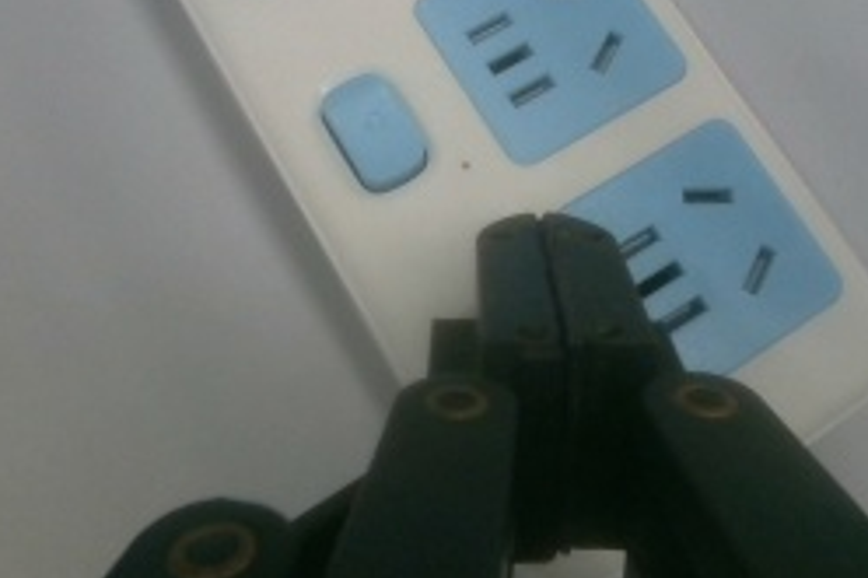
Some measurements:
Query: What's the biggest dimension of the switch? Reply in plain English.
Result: Probably 1.9 centimetres.
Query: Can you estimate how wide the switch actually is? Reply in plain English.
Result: About 1.3 centimetres, judging by the image.
